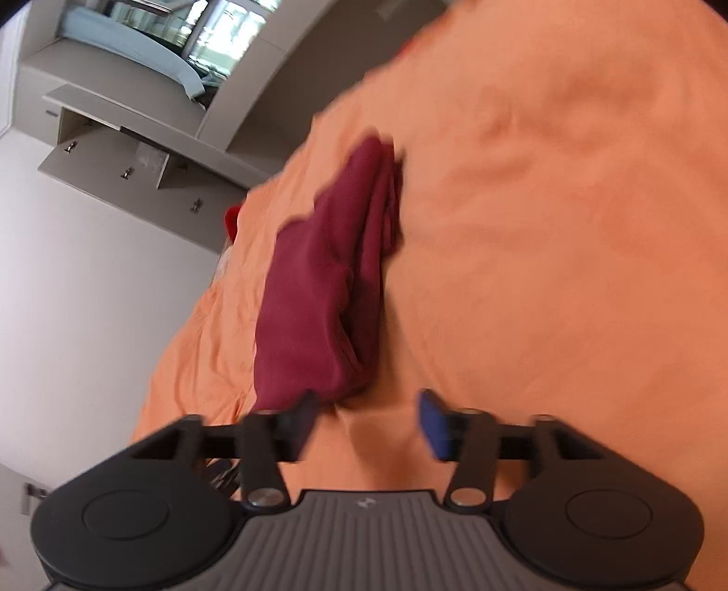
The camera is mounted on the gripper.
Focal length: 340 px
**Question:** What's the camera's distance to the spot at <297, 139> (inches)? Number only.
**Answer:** 87.3

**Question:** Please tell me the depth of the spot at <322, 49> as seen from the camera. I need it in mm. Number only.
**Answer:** 1690

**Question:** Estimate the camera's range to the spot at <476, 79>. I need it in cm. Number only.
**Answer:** 20.4

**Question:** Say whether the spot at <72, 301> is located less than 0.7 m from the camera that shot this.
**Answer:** no

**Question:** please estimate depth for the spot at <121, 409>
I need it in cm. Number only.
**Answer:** 128.8

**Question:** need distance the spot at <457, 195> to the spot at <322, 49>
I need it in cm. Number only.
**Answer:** 210.0

